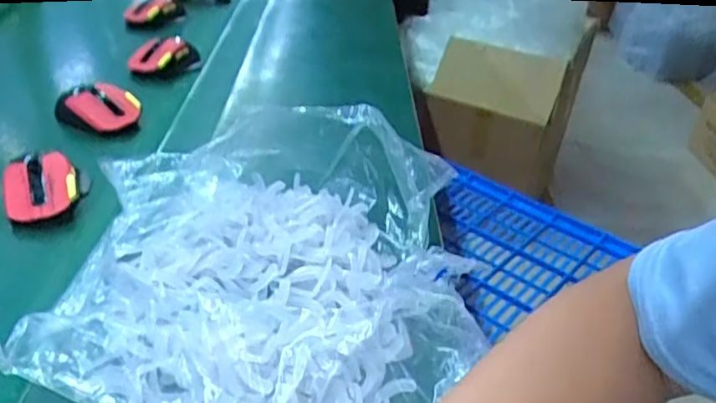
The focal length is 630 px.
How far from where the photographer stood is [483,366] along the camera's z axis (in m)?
0.36

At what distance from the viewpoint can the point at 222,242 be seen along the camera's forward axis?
1.768 ft

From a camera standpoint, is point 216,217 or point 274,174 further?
point 274,174

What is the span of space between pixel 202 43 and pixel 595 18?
121.7cm

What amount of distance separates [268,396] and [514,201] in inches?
34.52

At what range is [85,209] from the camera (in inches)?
24.08

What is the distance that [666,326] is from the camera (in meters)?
0.33

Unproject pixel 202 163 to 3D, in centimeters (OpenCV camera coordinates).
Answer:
(-15.3, -3.7, 61.5)

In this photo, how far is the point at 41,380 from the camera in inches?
15.61

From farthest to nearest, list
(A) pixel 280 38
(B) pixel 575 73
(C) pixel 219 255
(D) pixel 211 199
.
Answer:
(B) pixel 575 73 → (A) pixel 280 38 → (D) pixel 211 199 → (C) pixel 219 255

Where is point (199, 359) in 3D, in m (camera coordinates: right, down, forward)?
(-0.106, 0.106, 0.420)

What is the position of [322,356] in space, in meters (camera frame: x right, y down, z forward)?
(-0.025, 0.109, 0.440)

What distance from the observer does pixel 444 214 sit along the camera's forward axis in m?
1.17

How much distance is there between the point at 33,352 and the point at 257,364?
14.4 cm

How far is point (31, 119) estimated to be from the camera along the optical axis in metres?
0.95

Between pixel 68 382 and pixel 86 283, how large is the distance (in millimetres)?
105

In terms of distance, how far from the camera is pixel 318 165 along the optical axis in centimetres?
62.2

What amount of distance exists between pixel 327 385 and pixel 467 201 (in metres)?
0.82

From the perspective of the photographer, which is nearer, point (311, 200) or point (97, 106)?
point (311, 200)

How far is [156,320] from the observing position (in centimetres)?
44.8

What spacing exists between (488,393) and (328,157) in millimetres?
326

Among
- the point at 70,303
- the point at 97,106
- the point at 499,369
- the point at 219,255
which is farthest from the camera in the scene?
the point at 97,106

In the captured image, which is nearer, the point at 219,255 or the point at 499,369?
the point at 499,369
